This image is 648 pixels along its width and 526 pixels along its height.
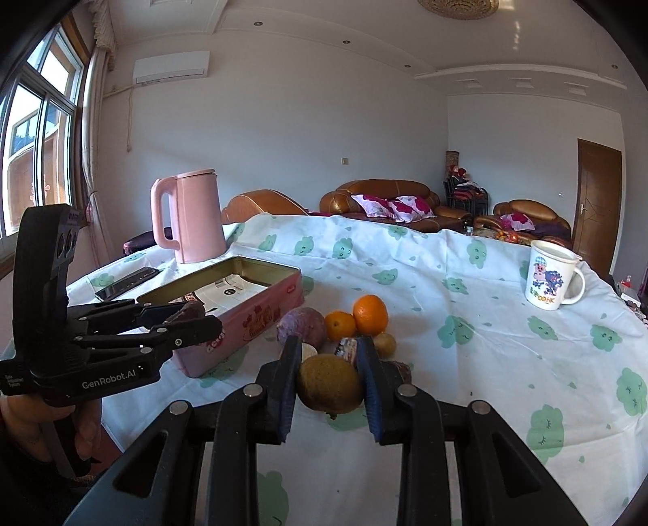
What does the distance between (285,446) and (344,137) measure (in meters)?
3.302

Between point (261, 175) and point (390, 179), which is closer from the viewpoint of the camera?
point (261, 175)

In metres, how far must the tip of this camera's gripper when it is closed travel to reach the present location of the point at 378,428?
0.067

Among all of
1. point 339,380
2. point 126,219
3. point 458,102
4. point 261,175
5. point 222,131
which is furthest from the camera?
point 458,102

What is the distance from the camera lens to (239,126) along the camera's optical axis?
2133mm

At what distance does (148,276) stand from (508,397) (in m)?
0.628

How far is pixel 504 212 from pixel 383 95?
8.479ft

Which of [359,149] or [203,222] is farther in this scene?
[359,149]

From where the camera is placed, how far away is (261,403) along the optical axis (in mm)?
71

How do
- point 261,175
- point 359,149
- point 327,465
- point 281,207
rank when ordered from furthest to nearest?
point 359,149
point 261,175
point 281,207
point 327,465

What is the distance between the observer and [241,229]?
0.631 metres

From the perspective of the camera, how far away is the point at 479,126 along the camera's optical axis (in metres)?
3.259

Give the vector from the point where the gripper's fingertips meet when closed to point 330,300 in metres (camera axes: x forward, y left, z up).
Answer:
(0.223, -0.003, 0.006)

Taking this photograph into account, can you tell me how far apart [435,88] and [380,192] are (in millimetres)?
2791

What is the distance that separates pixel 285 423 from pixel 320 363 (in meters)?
0.030

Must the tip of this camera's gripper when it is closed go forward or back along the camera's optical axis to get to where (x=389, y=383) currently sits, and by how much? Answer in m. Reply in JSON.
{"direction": "back", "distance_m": 0.048}

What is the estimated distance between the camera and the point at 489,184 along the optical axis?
11.446 ft

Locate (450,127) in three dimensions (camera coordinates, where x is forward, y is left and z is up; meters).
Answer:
(3.761, -2.420, 2.958)

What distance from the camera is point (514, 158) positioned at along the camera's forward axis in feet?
9.607

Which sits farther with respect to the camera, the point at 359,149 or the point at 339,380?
the point at 359,149

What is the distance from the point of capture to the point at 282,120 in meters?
2.349

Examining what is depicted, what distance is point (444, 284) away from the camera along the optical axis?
0.389m

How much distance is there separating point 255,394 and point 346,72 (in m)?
3.696

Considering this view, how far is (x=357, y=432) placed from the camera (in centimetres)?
16.0

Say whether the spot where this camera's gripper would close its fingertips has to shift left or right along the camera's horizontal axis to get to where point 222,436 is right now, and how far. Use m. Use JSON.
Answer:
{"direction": "left", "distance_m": 0.029}

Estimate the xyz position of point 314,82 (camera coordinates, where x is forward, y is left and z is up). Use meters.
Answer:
(2.341, 0.156, 2.406)

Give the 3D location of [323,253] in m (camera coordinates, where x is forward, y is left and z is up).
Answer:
(0.534, 0.008, 0.054)
